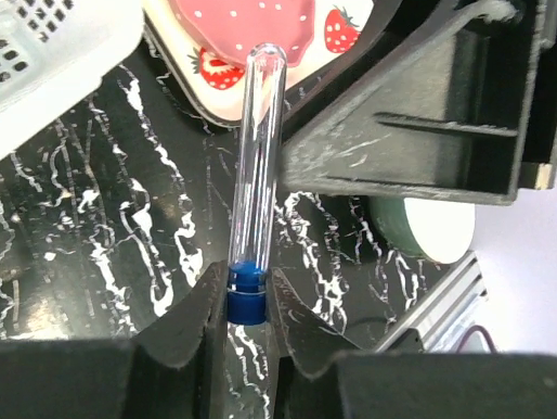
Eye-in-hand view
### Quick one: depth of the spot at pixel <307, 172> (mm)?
Approximately 121mm.

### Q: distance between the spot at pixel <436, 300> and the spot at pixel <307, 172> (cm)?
56.9cm or so.

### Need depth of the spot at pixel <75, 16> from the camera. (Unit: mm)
Its depth is about 287mm.

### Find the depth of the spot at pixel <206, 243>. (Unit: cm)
Looks like 39.5cm.

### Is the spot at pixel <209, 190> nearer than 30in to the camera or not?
Yes.

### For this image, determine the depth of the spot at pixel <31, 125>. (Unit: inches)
Maybe 8.6in.

